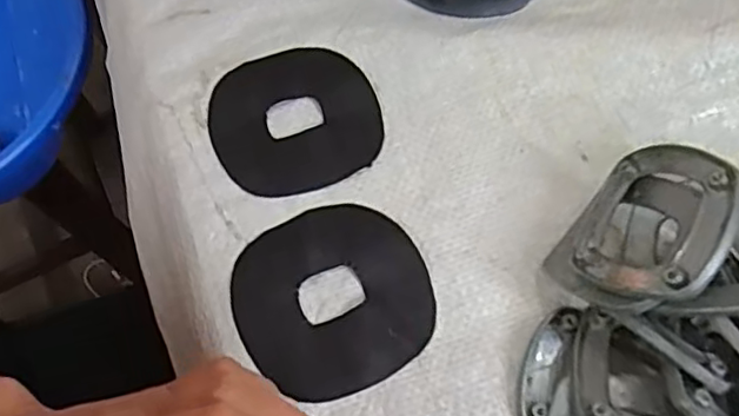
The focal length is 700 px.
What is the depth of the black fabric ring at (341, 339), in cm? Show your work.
Opposite edges: (230, 303), (435, 303)
Real span ≈ 8.7 cm
Apparent span = 435 - 230 = 205 px
Depth = focal length · real span / apparent span = 700 · 8.7 / 205 = 29.7 cm
